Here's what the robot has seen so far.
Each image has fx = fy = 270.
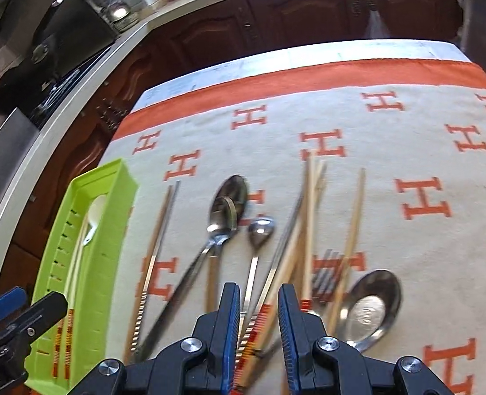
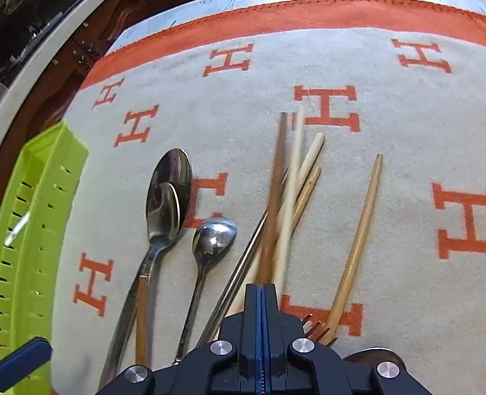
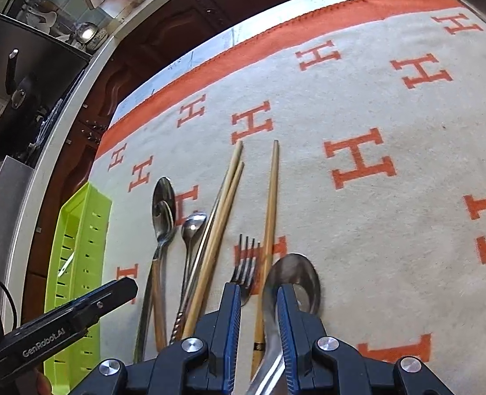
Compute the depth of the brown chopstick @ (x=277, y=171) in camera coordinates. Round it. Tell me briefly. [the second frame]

7 in.

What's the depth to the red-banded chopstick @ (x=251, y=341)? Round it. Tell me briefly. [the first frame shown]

Maybe 7 in.

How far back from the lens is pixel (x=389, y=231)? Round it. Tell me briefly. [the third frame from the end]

I'd estimate 8 in.

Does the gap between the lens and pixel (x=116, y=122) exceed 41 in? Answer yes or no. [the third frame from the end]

No.

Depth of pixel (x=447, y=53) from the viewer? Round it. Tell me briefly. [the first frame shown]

Approximately 13 in.

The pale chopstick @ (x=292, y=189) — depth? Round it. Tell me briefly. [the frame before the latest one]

Roughly 6 in from the viewpoint.

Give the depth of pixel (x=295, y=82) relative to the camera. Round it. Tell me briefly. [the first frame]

Close to 15 in.

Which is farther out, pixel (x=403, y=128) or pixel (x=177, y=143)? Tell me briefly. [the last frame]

Pixel (x=177, y=143) is more distant.

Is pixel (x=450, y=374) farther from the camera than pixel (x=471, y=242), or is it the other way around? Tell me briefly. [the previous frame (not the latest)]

Pixel (x=471, y=242) is the more distant one.

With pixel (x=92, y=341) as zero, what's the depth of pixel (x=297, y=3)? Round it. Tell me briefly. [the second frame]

Roughly 3 in.

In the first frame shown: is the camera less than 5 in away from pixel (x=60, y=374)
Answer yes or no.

No.

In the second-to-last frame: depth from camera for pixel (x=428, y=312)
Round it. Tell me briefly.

I'd say 4 in.

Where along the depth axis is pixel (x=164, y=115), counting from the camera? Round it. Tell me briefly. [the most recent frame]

The depth is 15 in.

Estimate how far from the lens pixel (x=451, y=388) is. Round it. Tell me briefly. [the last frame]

Its depth is about 3 in.

